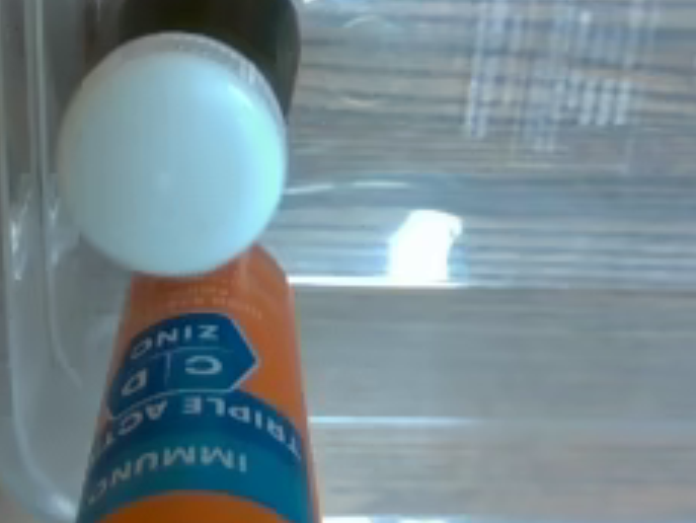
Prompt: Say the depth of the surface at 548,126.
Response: 9.9 inches

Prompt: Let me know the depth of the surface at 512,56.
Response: 9.6 inches

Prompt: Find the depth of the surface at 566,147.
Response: 10.0 inches

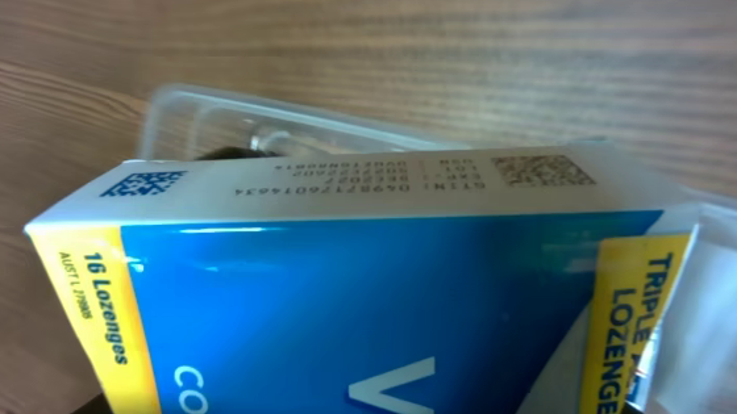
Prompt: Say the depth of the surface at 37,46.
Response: 15.4 inches

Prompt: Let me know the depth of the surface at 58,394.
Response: 16.6 inches

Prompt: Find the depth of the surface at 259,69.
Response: 12.9 inches

